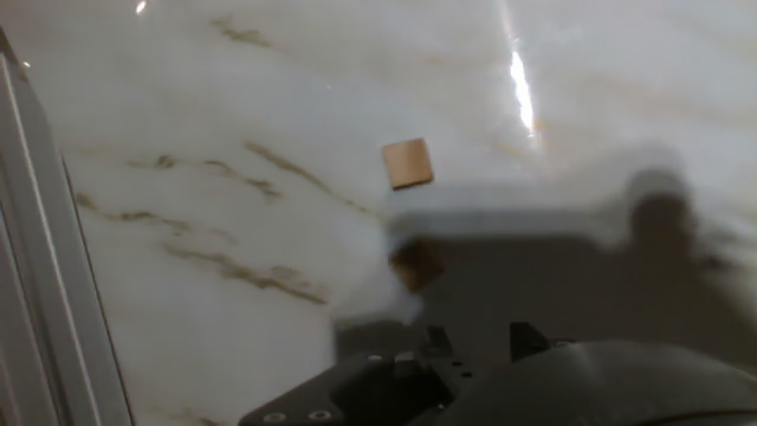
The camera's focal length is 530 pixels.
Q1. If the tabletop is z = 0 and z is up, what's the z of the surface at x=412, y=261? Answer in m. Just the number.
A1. 0.018

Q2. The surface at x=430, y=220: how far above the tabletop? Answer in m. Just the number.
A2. 0.000

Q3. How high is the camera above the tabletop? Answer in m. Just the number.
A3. 0.262

